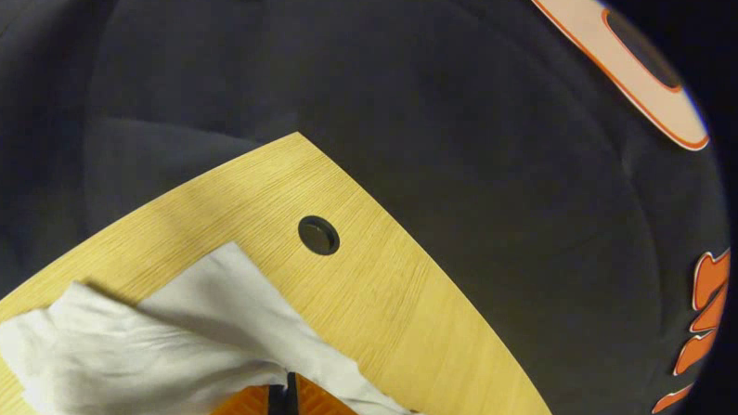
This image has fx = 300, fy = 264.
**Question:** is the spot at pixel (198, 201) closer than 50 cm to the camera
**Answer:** yep

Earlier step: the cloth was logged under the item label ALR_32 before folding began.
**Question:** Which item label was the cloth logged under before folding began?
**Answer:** The cloth was logged under the label ALR_32.

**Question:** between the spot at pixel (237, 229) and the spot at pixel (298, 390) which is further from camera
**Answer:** the spot at pixel (237, 229)

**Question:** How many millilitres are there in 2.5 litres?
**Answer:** There are 2,500 millilitres in 2.5 litres.

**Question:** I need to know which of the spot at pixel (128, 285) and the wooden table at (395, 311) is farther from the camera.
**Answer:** the wooden table at (395, 311)

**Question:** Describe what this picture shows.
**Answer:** A wide-angle view looks down on a light wood-grain tabletop with a round hole and a rumpled white cloth, with part of an orange gripper at the bottom edge and dark fabric with orange markings beyond the table.

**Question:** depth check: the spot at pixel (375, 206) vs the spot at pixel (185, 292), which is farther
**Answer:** the spot at pixel (375, 206)

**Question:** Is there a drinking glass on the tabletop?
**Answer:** No, there is no drinking glass in view on the tabletop.

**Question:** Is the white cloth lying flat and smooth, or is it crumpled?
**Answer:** The white cloth is crumpled, with folds in it.

